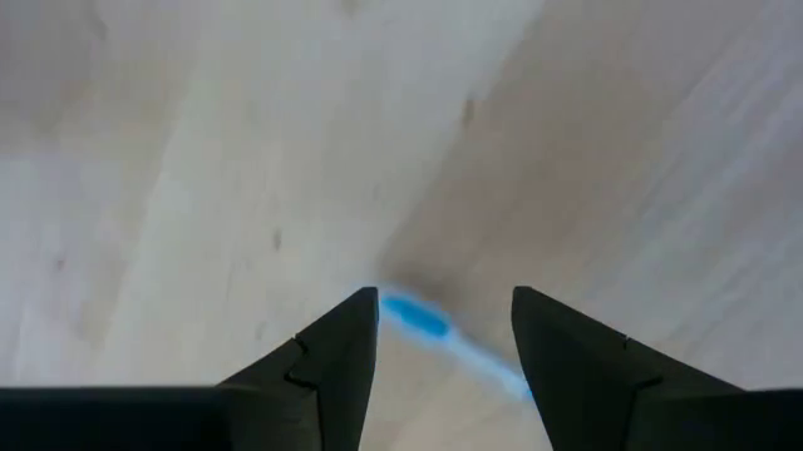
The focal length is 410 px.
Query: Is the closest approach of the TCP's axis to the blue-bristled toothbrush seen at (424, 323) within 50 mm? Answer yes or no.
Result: yes
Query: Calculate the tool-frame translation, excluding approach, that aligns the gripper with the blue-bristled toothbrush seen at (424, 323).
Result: The gripper should go 0.3 cm left and 2.7 cm down.
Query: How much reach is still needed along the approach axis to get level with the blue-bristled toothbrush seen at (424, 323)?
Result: That'd be 3.0 cm.
